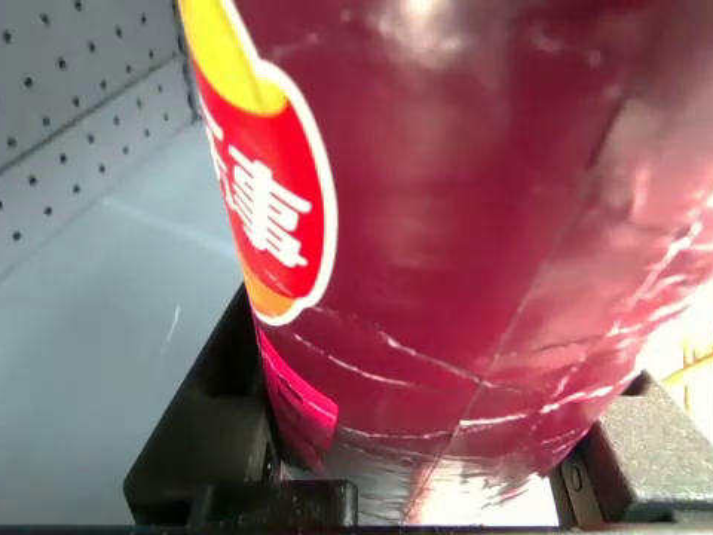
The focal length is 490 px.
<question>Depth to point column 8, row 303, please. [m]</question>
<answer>Close to 0.239 metres.</answer>
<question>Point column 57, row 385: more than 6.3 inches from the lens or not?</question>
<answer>yep</answer>
